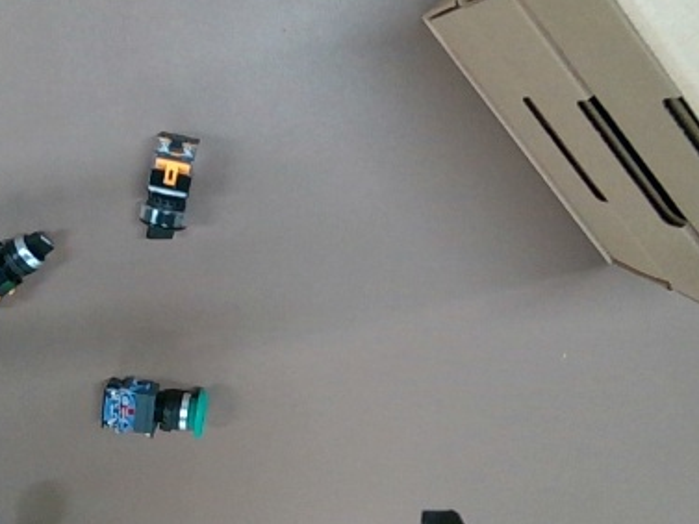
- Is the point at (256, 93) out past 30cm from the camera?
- yep
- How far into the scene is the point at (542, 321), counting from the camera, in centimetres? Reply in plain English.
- Seen from the camera, the point at (542, 321) lies at a depth of 58.9cm.
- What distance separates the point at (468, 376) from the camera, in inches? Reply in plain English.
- The point at (468, 376) sits 23.3in from the camera.
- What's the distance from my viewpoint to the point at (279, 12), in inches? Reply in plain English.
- Along the camera's viewing axis, the point at (279, 12) is 20.0in out.
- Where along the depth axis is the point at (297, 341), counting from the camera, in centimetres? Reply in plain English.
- The estimated depth of the point at (297, 341) from the camera is 56.3cm.
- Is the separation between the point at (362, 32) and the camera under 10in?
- nope
